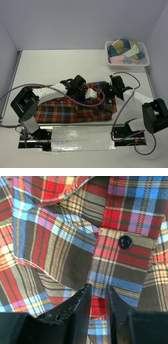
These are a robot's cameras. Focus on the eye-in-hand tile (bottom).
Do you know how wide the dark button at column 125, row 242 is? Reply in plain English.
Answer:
The physical width of the dark button at column 125, row 242 comes out to 13 mm.
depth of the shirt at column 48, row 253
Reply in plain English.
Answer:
From the lens, the shirt at column 48, row 253 is about 155 mm away.
